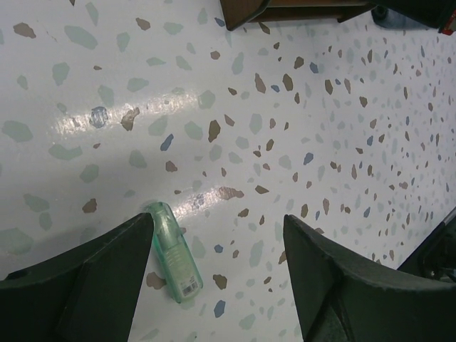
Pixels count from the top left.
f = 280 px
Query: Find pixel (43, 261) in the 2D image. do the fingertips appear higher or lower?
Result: higher
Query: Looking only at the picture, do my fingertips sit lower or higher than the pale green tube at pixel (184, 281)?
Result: higher
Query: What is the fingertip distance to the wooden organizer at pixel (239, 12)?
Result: ~18.6 centimetres
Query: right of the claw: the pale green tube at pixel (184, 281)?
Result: no
